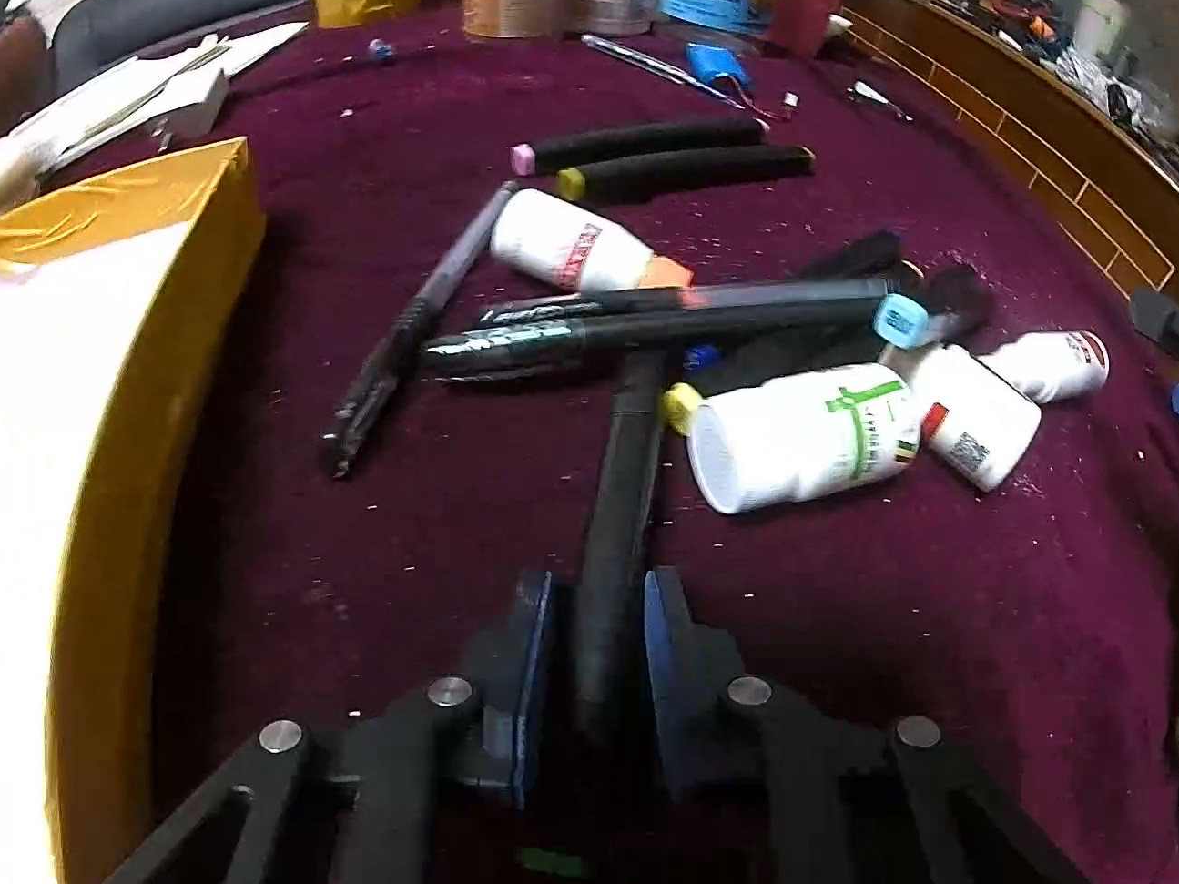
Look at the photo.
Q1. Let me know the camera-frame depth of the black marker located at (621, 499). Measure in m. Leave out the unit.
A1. 0.134

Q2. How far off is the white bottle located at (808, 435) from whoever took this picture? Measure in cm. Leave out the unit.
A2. 12.9

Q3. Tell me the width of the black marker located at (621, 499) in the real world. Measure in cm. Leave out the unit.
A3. 1.4

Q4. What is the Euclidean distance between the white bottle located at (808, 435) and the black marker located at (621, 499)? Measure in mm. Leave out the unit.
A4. 48

